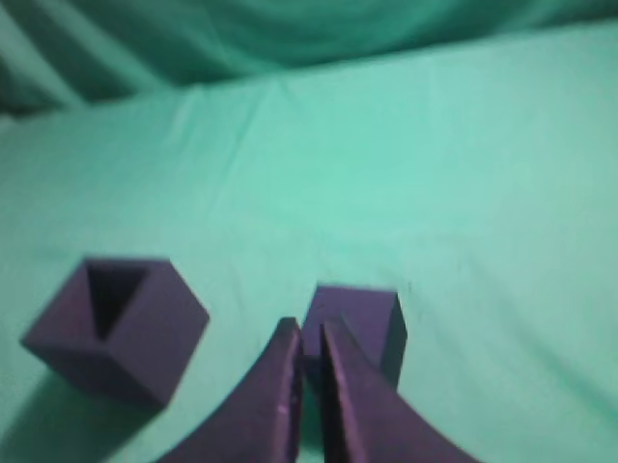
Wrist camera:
Q1. dist point (30,413) to the cube block at (372,307)?
A) 51 cm
B) 15 cm
C) 28 cm
A1. C)

Q2. Check whether the distance from the camera to the cube block at (372,307) is below 50 cm.
A) Yes
B) No
A2. A)

Q3. how far away is point (20,193) from the camera in this shot
A) 127 cm
B) 62 cm
A3. B)

Q4. Of point (3,369) and point (496,95), is the latter farther from the camera?
A) Yes
B) No
A4. A)

Q5. Where along the depth axis is point (8,323), counting from the camera?
A) 44 cm
B) 10 cm
C) 21 cm
D) 94 cm
A5. A)

Q6. Depth of point (30,413) from the viewer?
A) 36 cm
B) 11 cm
C) 20 cm
A6. A)

Q7. What distance separates point (168,379) from the camera?
A) 58 cm
B) 33 cm
A7. B)

